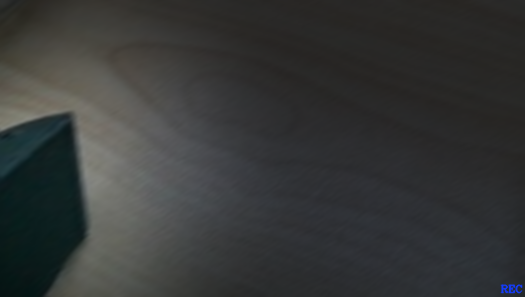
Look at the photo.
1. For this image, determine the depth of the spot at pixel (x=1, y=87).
About 11.7 centimetres
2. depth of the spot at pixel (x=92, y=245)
About 10.1 centimetres
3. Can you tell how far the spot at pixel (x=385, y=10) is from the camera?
About 12.1 centimetres
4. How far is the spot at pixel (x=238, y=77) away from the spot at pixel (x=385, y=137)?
About 3.4 centimetres
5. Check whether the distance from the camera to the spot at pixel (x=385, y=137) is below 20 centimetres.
Yes
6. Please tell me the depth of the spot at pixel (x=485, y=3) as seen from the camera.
About 12.0 centimetres
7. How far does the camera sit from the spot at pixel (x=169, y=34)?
About 12.1 centimetres
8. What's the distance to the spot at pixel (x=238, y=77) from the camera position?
About 11.5 centimetres
